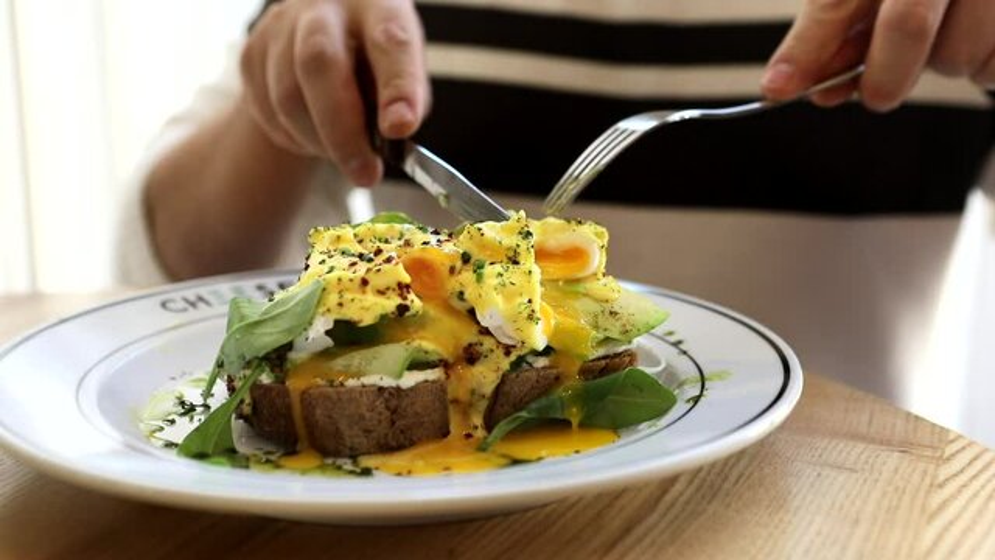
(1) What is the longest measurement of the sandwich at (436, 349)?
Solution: 14.8 cm
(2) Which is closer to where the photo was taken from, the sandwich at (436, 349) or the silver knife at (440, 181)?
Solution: The sandwich
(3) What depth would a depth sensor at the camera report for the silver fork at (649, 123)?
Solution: 68.7 cm
